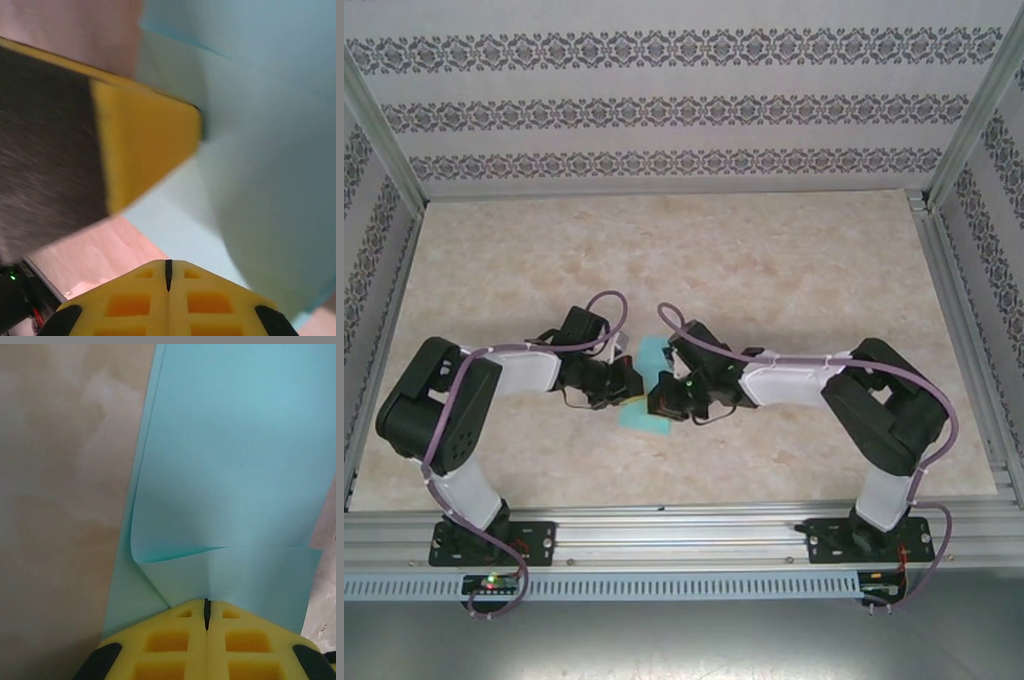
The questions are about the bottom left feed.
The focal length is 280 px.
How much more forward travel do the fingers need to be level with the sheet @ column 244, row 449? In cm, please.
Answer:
1.4 cm
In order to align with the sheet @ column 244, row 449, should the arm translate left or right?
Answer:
Right
